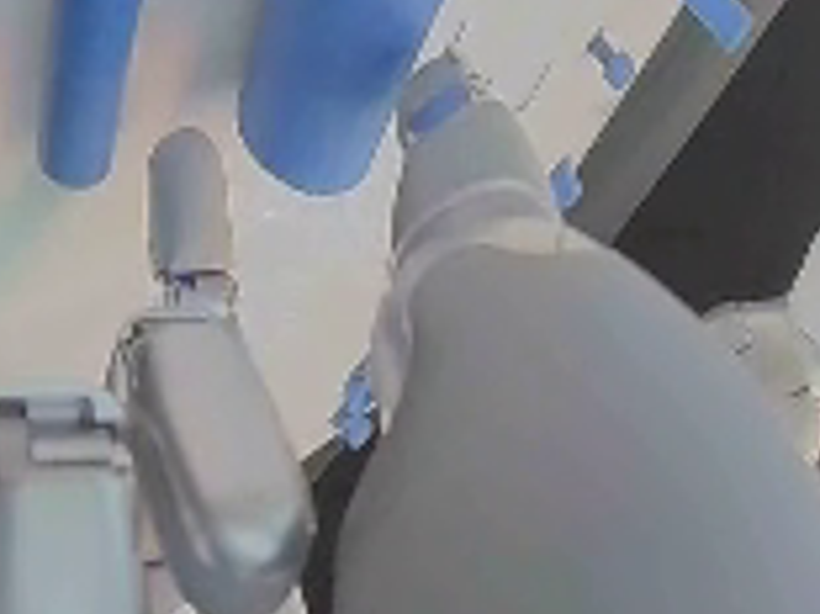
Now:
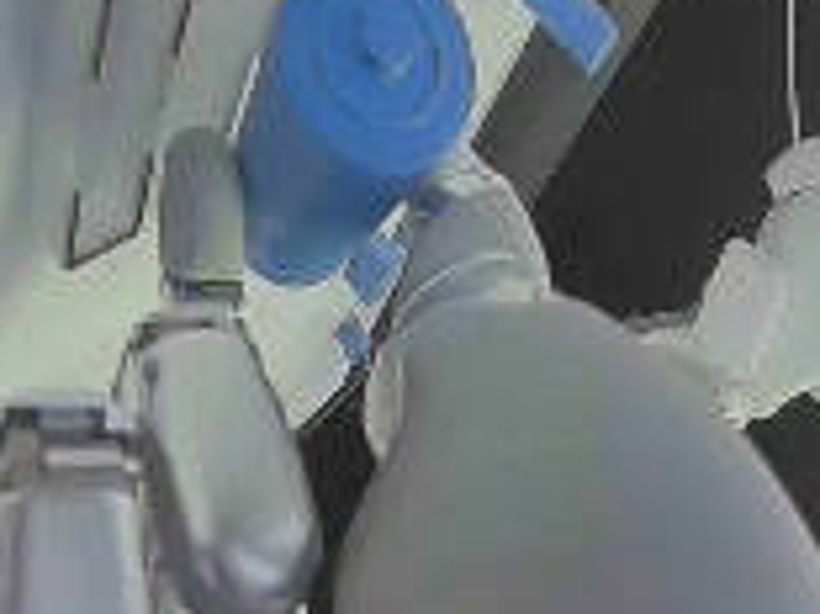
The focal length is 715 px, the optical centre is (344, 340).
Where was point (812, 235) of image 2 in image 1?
out of view
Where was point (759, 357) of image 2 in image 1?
out of view
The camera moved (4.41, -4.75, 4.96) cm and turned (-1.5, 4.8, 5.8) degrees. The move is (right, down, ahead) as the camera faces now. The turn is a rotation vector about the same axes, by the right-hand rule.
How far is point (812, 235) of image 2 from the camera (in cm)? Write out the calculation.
In image 1: out of view, so can't triangulate
Depth by eye: about 29.3 cm
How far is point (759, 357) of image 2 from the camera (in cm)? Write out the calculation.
In image 1: out of view, so can't triangulate
Depth by eye: about 30.7 cm
